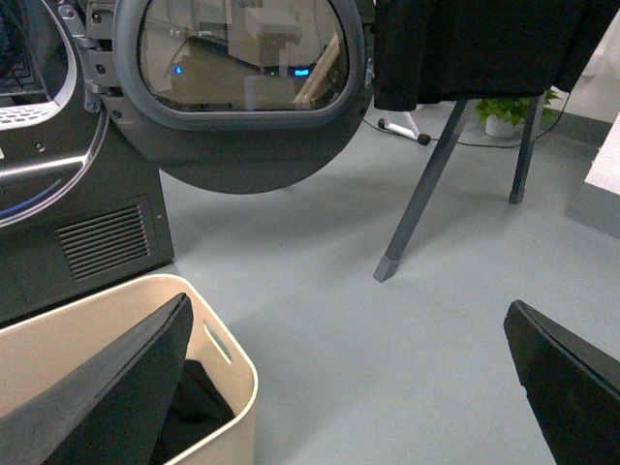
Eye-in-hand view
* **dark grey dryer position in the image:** (69,224)
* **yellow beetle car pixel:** No yellow beetle car visible.
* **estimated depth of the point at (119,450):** 7.1 centimetres.
